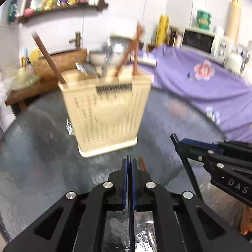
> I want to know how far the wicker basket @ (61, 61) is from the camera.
53.1 cm
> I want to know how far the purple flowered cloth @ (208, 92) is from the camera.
61.0 cm
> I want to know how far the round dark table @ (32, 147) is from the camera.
23.7 cm
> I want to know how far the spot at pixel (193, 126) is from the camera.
35.6 cm
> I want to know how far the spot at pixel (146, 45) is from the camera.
111.9 cm
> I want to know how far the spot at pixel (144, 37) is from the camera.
104.0 cm
